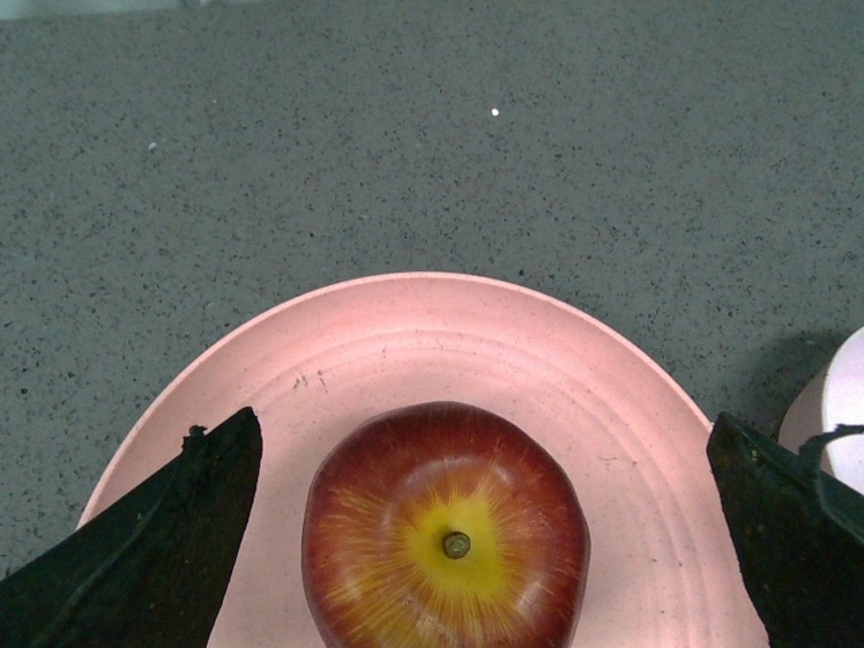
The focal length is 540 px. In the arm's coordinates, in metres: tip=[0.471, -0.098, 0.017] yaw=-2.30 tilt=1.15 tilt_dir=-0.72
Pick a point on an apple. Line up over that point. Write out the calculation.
Apple: pixel (446, 527)
Spot straight below the gripper: (471, 489)
Gap right in the image: about -0.006 m
Gap up in the image: about -0.008 m
Image right, in the arm's axes = (cos(yaw), sin(yaw)) = (cos(-2.30), sin(-2.30)) = (-0.666, -0.746)
Image up, in the arm's axes = (-sin(yaw), cos(yaw)) = (0.746, -0.666)
Move = gap right * image right + gap up * image up = -0.006 * (-0.666, -0.746) + (-0.008) * (0.746, -0.666) = (-0.002, 0.010) m
Goal = tip + move = (0.471, -0.098) + (-0.002, 0.010) = (0.469, -0.088) m
Length of the move = sqrt((-0.002)^2 + 0.010^2) = 0.010 m
Lined up to begin with (within 0.02 m)? 0.010 < 0.02, so yes
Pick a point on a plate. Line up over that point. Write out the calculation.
Plate: pixel (348, 351)
Spot straight below the gripper: (471, 489)
Gap right in the image: about -0.041 m
Gap up in the image: about 0.072 m
Image right, in the arm's axes = (cos(yaw), sin(yaw)) = (cos(-2.30), sin(-2.30)) = (-0.666, -0.746)
Image up, in the arm's axes = (-sin(yaw), cos(yaw)) = (0.746, -0.666)
Move = gap right * image right + gap up * image up = -0.041 * (-0.666, -0.746) + 0.072 * (0.746, -0.666) = (0.081, -0.017) m
Goal = tip + move = (0.471, -0.098) + (0.081, -0.017) = (0.552, -0.115) m
Length of the move = sqrt(0.081^2 + (-0.017)^2) = 0.083 m
Lined up to begin with (within 0.02 m)? 0.083 >= 0.02, so no
